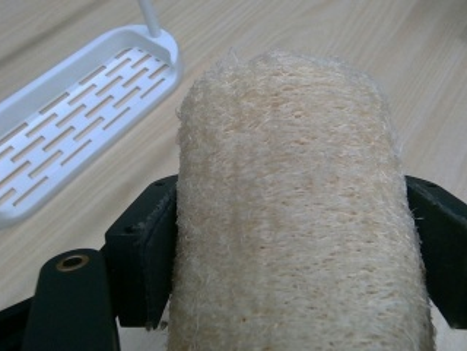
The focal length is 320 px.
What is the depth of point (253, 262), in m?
0.060
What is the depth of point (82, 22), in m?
0.252
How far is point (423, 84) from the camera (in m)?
0.216
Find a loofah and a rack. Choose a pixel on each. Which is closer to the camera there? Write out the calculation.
Loofah: at (289, 212), depth ≈ 6.3 cm
Rack: at (56, 138), depth ≈ 19.6 cm
Compare the depths: 6.3 < 19.6
Closer: loofah
